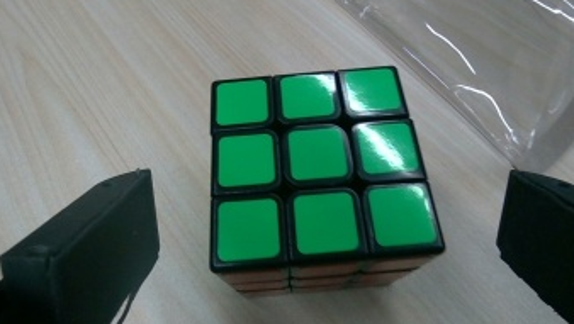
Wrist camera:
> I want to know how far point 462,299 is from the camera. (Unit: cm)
13.3 centimeters
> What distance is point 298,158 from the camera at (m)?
0.098 meters
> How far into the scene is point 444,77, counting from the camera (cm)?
17.7 centimeters
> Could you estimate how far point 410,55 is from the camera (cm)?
18.4 centimeters
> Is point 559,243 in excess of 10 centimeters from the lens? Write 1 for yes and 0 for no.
0
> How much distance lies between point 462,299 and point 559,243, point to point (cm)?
7.2 centimeters
